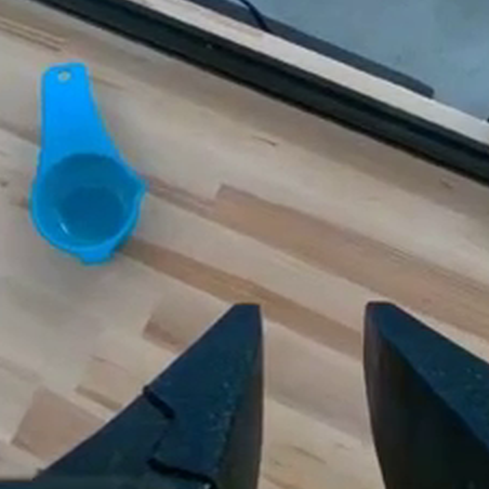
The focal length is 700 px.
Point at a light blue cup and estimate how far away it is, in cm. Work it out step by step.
Location: (89, 187)
Edges: (40, 159), (129, 167)
Span in the image = √((129 - 40)² + (167 - 159)²) = 89 px
Real span ≈ 5.6 cm
Distance = focal length · real span / span in the image = 700 · 5.6 / 89 = 44.0 cm
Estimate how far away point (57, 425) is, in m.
0.431
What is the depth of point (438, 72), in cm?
142.0
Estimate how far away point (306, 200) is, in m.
0.468
